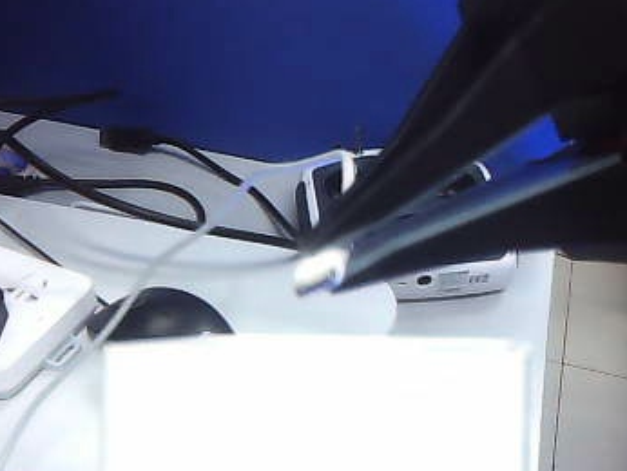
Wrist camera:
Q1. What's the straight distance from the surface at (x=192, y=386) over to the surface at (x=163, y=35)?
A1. I get 730 millimetres.

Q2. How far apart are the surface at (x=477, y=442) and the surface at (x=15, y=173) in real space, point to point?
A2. It's about 712 millimetres.

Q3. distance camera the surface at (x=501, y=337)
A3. Depth: 636 millimetres.

